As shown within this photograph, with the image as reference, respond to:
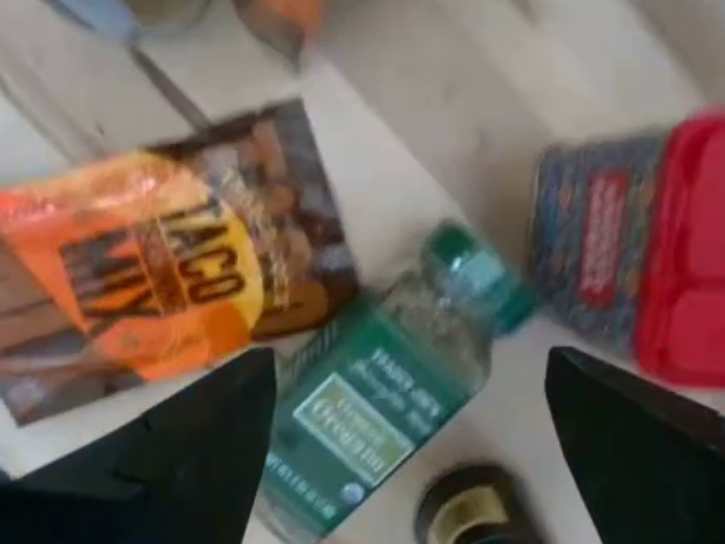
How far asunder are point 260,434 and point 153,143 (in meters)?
0.131

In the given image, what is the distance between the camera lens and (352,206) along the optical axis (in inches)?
7.64

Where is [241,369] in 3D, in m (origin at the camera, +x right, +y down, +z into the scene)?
(-0.020, 0.016, 0.089)

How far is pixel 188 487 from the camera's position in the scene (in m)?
0.064

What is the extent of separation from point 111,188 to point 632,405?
163 millimetres

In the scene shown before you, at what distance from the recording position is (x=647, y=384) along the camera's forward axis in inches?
3.24

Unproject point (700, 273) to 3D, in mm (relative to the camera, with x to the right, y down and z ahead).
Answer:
(78, 0, 123)

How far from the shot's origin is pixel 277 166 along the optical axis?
0.187m

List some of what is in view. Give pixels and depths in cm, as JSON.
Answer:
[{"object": "green-lidded jar", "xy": [380, 387], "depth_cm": 16.0}]

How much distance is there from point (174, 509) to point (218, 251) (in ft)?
0.424

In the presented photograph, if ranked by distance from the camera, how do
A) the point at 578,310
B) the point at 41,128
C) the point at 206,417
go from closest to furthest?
the point at 206,417 < the point at 578,310 < the point at 41,128

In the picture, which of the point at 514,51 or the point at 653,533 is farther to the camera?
the point at 514,51

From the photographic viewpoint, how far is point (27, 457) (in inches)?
7.73

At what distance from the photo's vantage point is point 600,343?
6.00 inches

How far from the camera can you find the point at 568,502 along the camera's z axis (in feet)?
0.718

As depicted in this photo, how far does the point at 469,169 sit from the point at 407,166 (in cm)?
2.3

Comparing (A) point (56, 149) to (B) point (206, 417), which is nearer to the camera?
(B) point (206, 417)

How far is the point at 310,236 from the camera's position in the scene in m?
0.191
